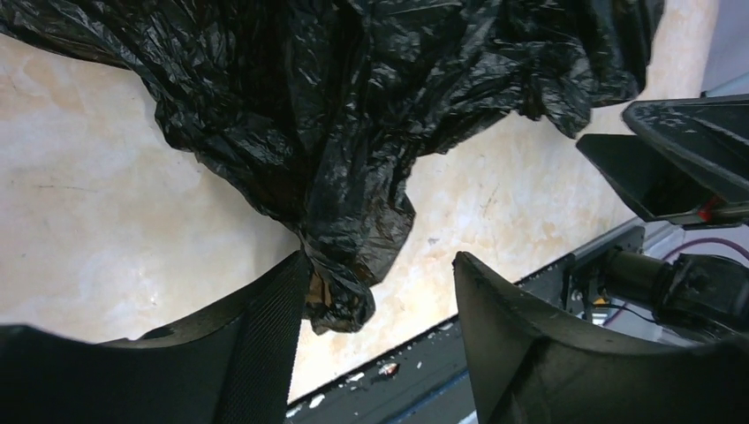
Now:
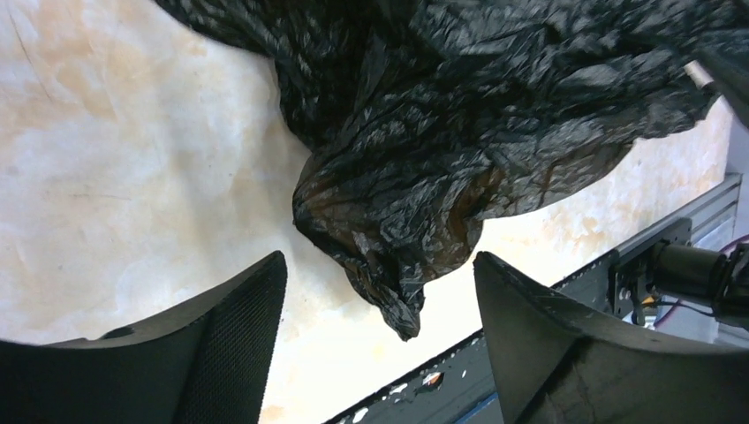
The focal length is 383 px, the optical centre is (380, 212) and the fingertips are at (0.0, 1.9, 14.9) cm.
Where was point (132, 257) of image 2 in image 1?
[97, 247]
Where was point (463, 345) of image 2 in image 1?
[419, 339]
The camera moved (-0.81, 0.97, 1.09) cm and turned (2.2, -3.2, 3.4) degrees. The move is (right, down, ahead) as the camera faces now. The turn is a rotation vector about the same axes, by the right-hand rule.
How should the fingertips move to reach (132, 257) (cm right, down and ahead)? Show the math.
Same point in image 1: (97, 247)
Lens distortion: small
With the camera's turn undone = (97, 247) rotated by (-2.2, 3.2, -3.4) degrees = (130, 276)
Parallax in y = 276 − 257 = 19 px
Pixels from centre = 276 − 212 = 64 px
Depth = (focal length × move down − pixels from centre × move ahead) ÷ parallax = (383 × 0.97 − 64 × 1.09) ÷ 19 = (371.51 − 69.76) ÷ 19 = 301.75 ÷ 19 = 15.9 cm
Right of the camera ≈ -10.5 cm
Down from the camera ≈ 1.9 cm
Offset = (right, down, depth) − fingertips = (-10.5, 1.9, 15.9) − (0.0, 1.9, 14.9) = (-10.5, 0.0, 1.0) cm
Between the fingers? no
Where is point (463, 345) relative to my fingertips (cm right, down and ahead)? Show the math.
Same point in image 1: (419, 339)
Lens distortion: small, but the parallax is too slight for a reliable depth
Depth by eye ≈ 29.6 cm
Right of the camera = (x − centre x) × depth ÷ focal length = (463 − 380) × 29.6 ÷ 383 = 6.4 cm
Down from the camera = (y − centre y) × depth ÷ focal length = (345 − 212) × 29.6 ÷ 383 = 10.3 cm
Offset = (right, down, depth) − fingertips = (6.4, 10.3, 29.6) − (0.0, 1.9, 14.9) = (6.4, 8.4, 14.7) cm
Between the fingers? no
